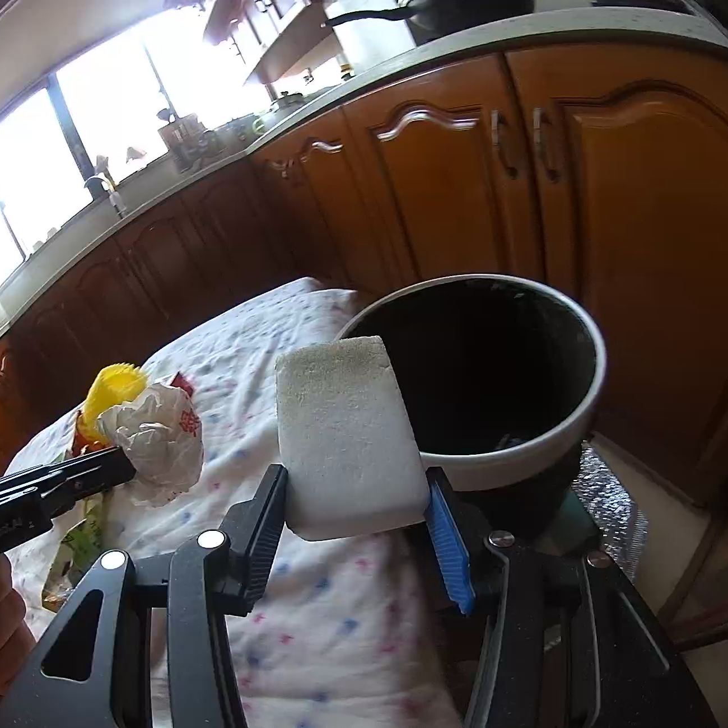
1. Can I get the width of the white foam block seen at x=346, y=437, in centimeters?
4.9 cm
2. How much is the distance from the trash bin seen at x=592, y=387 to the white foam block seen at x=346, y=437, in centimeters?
14.5 cm
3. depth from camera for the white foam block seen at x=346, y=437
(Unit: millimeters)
121 mm
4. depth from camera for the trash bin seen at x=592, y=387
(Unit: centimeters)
16.2 cm
